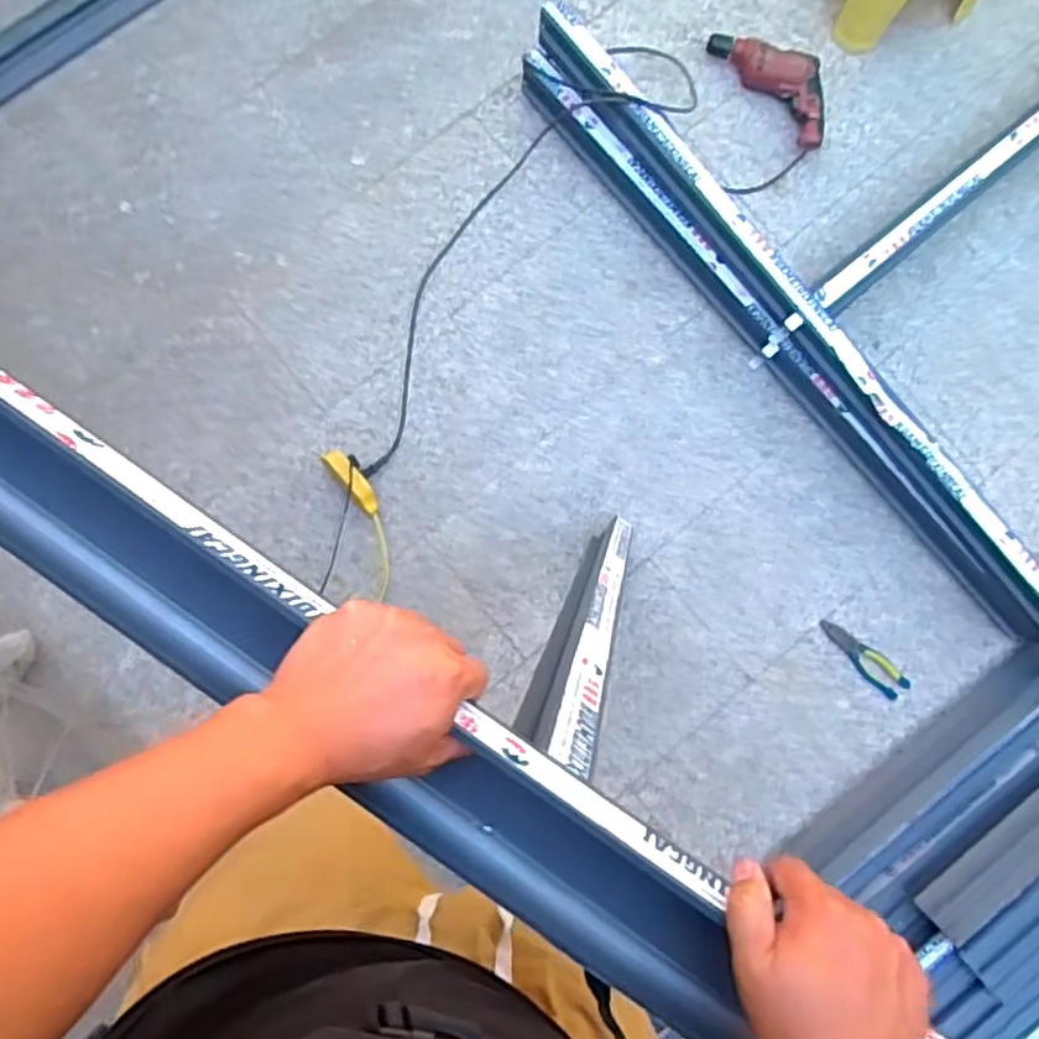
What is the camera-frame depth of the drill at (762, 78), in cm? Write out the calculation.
Edge pixels: (712, 34), (820, 145)
True span across the line of sight ≈ 31.0 cm
Apparent span = √((820 - 712)² + (145 - 34)²) = 155 px
Focal length ≈ 770 px
Distance from the camera = focal length × true span / apparent span = 770 × 31.0 / 155 = 154.0 cm
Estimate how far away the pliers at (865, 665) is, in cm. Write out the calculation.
Edge pixels: (821, 620), (899, 697)
True span across the line of sight ≈ 20.3 cm
Apparent span = √((899 - 821)² + (697 - 620)²) = 110 px
Distance from the camera = focal length × true span / apparent span = 770 × 20.3 / 110 = 142.1 cm
